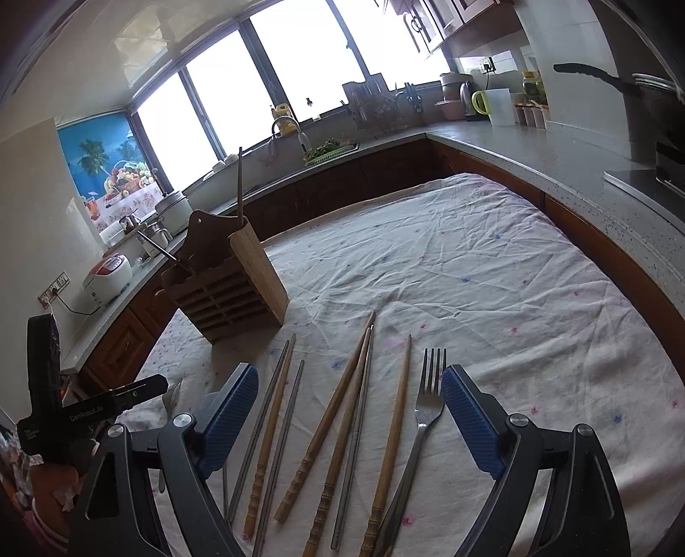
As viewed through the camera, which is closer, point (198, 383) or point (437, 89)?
point (198, 383)

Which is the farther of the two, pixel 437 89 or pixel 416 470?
pixel 437 89

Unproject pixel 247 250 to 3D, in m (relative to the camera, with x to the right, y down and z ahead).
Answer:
(-0.125, -0.054, 0.310)

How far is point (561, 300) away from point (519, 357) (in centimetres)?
8.5

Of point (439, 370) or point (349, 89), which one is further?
point (349, 89)

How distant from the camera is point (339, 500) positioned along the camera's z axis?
0.150 metres

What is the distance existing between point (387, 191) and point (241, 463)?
128.8 cm

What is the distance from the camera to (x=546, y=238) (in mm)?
270

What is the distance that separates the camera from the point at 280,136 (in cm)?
152.4

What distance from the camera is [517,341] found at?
0.640ft

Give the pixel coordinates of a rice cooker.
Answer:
(110,274)

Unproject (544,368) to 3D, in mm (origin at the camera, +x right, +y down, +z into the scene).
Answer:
(159, 60, 164)

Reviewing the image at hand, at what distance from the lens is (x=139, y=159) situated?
1.588 m

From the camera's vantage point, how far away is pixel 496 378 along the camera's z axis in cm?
18.0

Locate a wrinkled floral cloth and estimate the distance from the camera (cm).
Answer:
(470,265), 29.9 cm

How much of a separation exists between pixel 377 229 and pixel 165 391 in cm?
41.8

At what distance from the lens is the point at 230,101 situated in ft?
5.025

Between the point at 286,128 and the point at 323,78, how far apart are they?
50.6cm

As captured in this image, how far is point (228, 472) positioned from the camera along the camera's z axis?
7.57 inches
